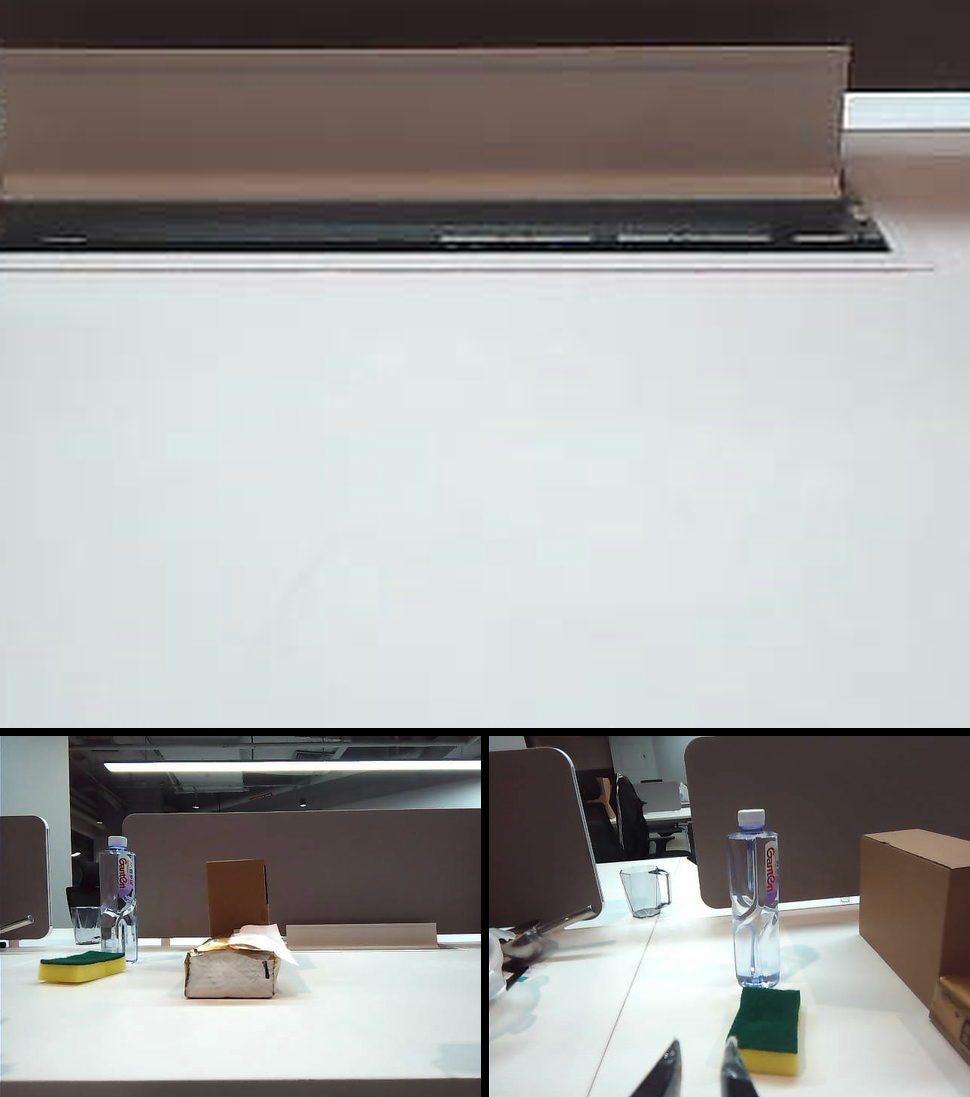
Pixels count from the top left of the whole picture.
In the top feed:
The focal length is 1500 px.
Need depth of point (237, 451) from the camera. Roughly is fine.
455mm
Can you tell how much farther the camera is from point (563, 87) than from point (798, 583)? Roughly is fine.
257mm
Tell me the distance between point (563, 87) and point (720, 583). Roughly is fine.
314mm
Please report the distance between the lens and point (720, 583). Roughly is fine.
396mm
